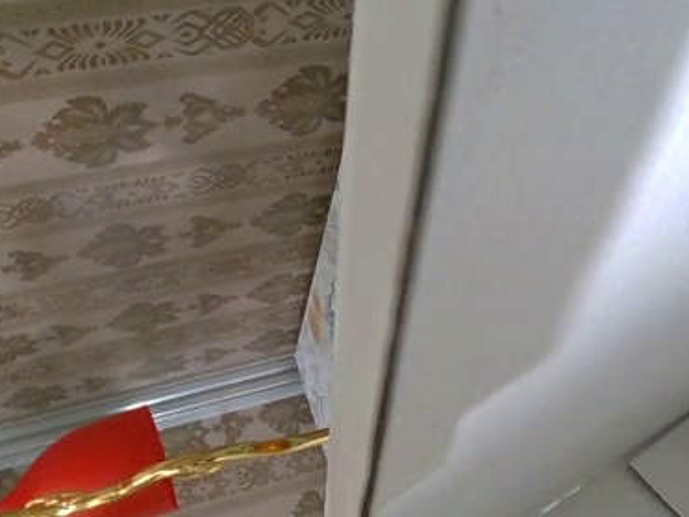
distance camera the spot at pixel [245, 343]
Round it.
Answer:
Estimated at 83 cm.
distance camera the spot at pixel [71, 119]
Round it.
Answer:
Estimated at 43 cm.
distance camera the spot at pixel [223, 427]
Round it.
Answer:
Estimated at 89 cm.
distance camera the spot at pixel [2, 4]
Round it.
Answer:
Estimated at 35 cm.
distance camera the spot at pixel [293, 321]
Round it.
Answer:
Estimated at 82 cm.
